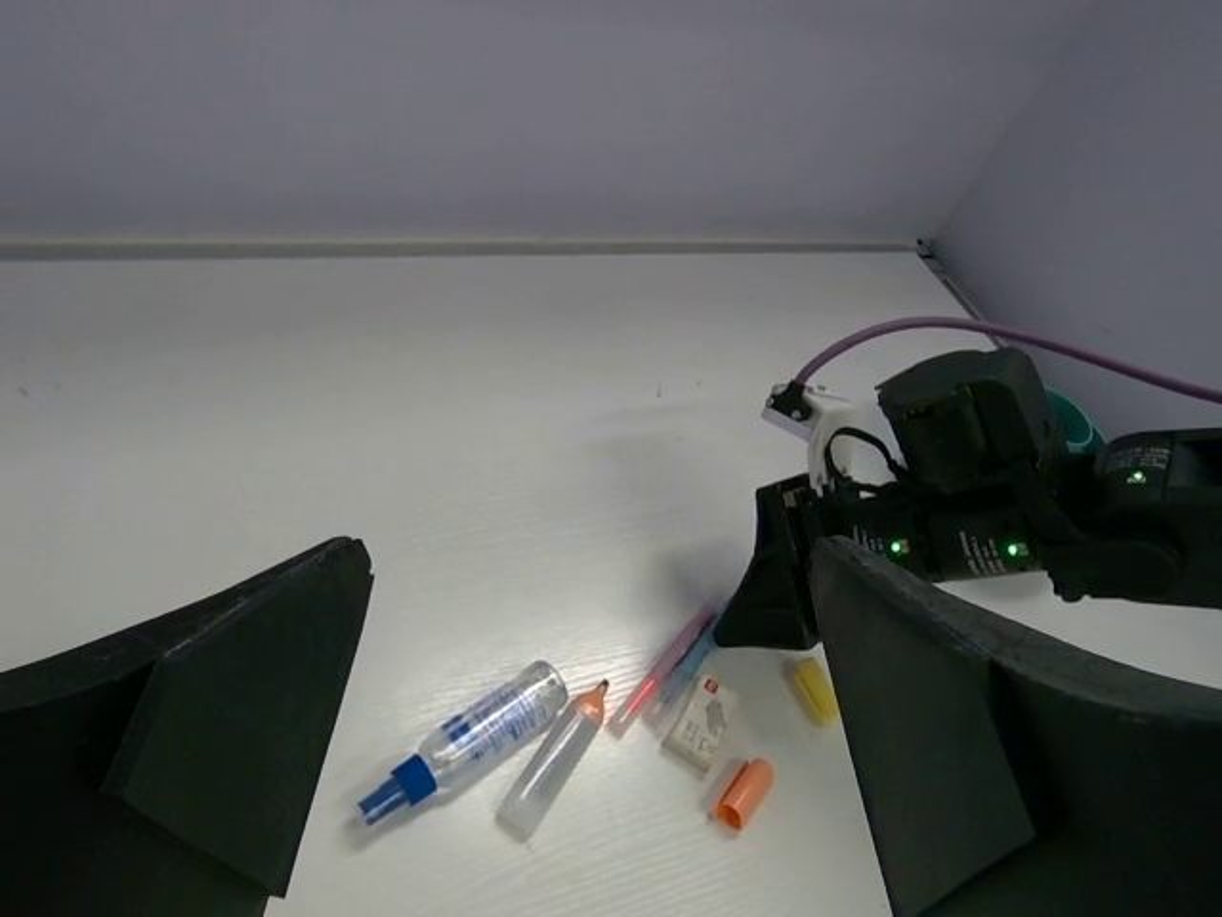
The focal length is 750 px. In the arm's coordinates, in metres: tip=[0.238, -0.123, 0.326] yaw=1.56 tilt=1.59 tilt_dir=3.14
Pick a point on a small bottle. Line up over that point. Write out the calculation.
Small bottle: pixel (499, 725)
Spot straight below the gripper: (451, 885)
Offset right in the image: about 0.014 m
Offset up in the image: about 0.080 m
Image right, in the arm's axes = (cos(yaw), sin(yaw)) = (cos(1.56), sin(1.56)) = (0.011, 1.000)
Image up, in the arm's axes = (-sin(yaw), cos(yaw)) = (-1.000, 0.011)
Move = offset right * image right + offset up * image up = 0.014 * (0.011, 1.000) + 0.080 * (-1.000, 0.011) = (-0.080, 0.015) m
Target = tip + move = (0.238, -0.123) + (-0.080, 0.015) = (0.158, -0.108) m
Length of the move = sqrt((-0.080)^2 + 0.015^2) = 0.081 m
Already lined up (within 0.02 m)? 0.081 >= 0.02, so no
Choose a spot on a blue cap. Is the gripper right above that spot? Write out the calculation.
Blue cap: pixel (409, 784)
Spot straight below the gripper: (451, 885)
Offset right in the image: about -0.029 m
Offset up in the image: about 0.041 m
Image right, in the arm's axes = (cos(yaw), sin(yaw)) = (cos(1.56), sin(1.56)) = (0.011, 1.000)
Image up, in the arm's axes = (-sin(yaw), cos(yaw)) = (-1.000, 0.011)
Move = offset right * image right + offset up * image up = -0.029 * (0.011, 1.000) + 0.041 * (-1.000, 0.011) = (-0.041, -0.029) m
Target = tip + move = (0.238, -0.123) + (-0.041, -0.029) = (0.197, -0.152) m
Length of the move = sqrt((-0.041)^2 + (-0.029)^2) = 0.050 m
Lined up (within 0.02 m)? 0.050 >= 0.02, so no
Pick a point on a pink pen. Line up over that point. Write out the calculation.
Pink pen: pixel (690, 635)
Spot straight below the gripper: (451, 885)
Offset right in the image: about 0.138 m
Offset up in the image: about 0.160 m
Image right, in the arm's axes = (cos(yaw), sin(yaw)) = (cos(1.56), sin(1.56)) = (0.011, 1.000)
Image up, in the arm's axes = (-sin(yaw), cos(yaw)) = (-1.000, 0.011)
Move = offset right * image right + offset up * image up = 0.138 * (0.011, 1.000) + 0.160 * (-1.000, 0.011) = (-0.158, 0.140) m
Target = tip + move = (0.238, -0.123) + (-0.158, 0.140) = (0.080, 0.017) m
Length of the move = sqrt((-0.158)^2 + 0.140^2) = 0.211 m
Already lined up (within 0.02 m)? 0.211 >= 0.02, so no
